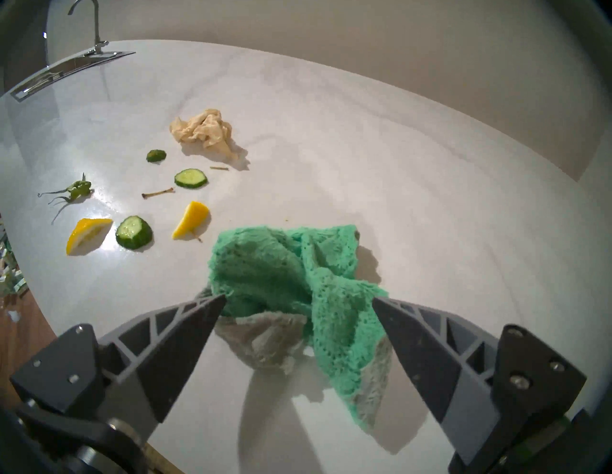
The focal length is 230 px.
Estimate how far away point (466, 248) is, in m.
0.21
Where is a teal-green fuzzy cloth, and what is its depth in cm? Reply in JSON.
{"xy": [268, 270], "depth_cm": 12.8}
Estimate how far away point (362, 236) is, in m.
0.20
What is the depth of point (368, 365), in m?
0.11
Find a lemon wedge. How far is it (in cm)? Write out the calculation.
Location: (196, 211)
Edges: (175, 239), (203, 204)
Span in the image = sqrt((203 - 175)**2 + (239 - 204)**2) = 45 px
True span ~ 3.5 cm
Depth = focal length * true span / span in the image = 230 * 3.5 / 45 = 17.9 cm
